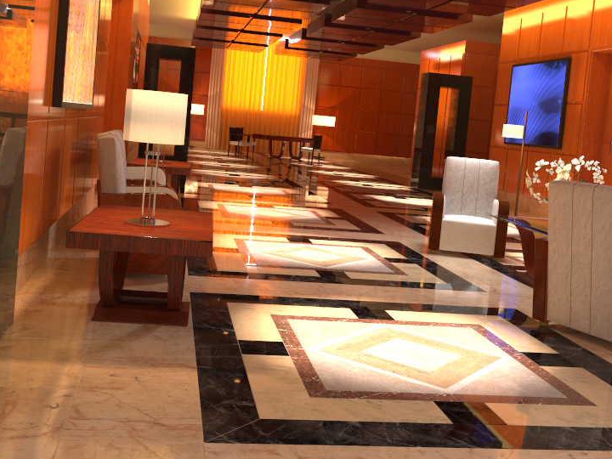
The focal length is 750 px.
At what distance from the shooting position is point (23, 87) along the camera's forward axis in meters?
3.63

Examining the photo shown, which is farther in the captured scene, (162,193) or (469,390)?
(162,193)

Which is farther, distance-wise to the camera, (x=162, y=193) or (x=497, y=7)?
(x=497, y=7)

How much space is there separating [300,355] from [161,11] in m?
20.3

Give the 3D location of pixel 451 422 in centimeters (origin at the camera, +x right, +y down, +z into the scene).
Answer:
(60, 79, 319)

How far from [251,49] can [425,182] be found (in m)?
8.92

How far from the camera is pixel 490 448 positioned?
2963mm

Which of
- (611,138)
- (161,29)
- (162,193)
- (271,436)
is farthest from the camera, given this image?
(161,29)

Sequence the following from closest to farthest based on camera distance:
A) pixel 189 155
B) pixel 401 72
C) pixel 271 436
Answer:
pixel 271 436, pixel 189 155, pixel 401 72

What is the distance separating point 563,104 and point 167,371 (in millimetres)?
9983

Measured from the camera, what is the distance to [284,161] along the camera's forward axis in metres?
22.2

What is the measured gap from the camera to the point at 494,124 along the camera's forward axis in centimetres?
1448

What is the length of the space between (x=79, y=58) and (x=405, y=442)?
4018 millimetres

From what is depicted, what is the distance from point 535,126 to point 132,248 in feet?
33.8

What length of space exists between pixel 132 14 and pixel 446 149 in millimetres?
8617

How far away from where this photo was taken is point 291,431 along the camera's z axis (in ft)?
9.62

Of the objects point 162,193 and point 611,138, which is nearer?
point 162,193

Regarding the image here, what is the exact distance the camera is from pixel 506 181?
45.5 feet

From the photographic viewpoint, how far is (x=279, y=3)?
13291 mm

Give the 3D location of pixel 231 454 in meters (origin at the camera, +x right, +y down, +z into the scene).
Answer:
(-0.26, 0.78, 2.69)

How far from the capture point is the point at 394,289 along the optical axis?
224 inches

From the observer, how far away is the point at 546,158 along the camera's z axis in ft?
40.8

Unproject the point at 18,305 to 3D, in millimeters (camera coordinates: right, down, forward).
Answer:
(-1629, 429, 4278)
